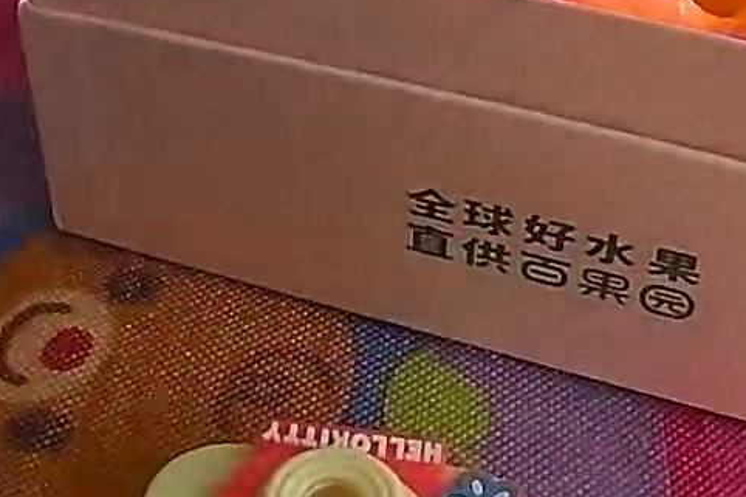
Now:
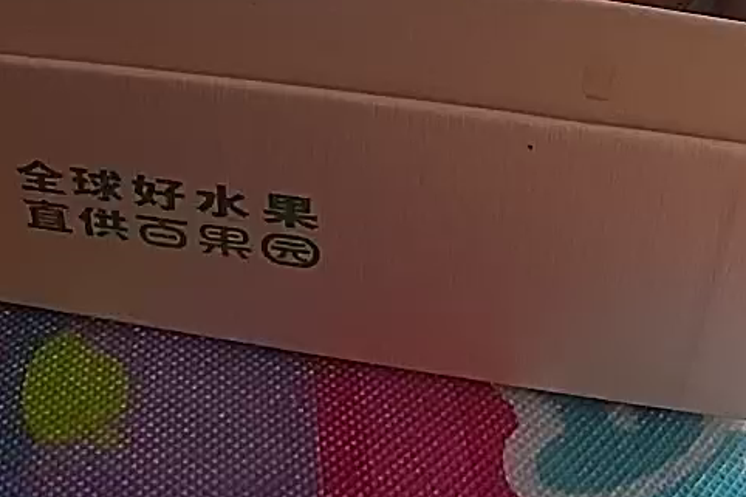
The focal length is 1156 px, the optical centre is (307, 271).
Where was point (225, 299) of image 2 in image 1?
[590, 339]
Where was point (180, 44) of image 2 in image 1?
[596, 98]
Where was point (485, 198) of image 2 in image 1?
out of view
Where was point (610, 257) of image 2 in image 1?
out of view
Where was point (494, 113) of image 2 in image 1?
out of view
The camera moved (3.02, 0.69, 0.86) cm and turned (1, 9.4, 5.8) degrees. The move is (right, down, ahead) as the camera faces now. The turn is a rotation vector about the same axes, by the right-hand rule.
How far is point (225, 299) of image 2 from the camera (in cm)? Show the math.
In image 1: (590, 339)
Lens distortion: small
With the camera's turn undone = (590, 339) rotated by (-1, -9.4, -5.8) degrees = (402, 338)
Parallax in x = 402 - 225 = 177 px
Pixels from centre = 402 - 307 = 95 px
Depth = (focal length × move right - pixels from centre × move ahead) / parallax = (1156 × 3.02 - 95 × 0.86) / 177 = (3491.12 - 81.7) / 177 = 3409.42 / 177 = 19.3 cm
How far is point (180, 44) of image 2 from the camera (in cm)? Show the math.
In image 1: (596, 98)
Lens distortion: too large to triangulate
Depth by eye ≈ 16.0 cm
